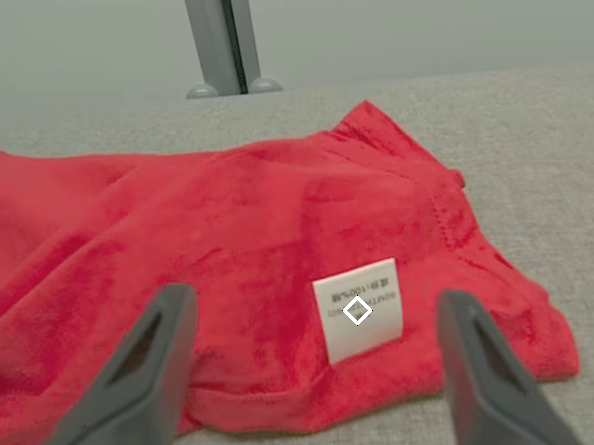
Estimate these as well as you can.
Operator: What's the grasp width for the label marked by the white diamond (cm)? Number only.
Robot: 2.6
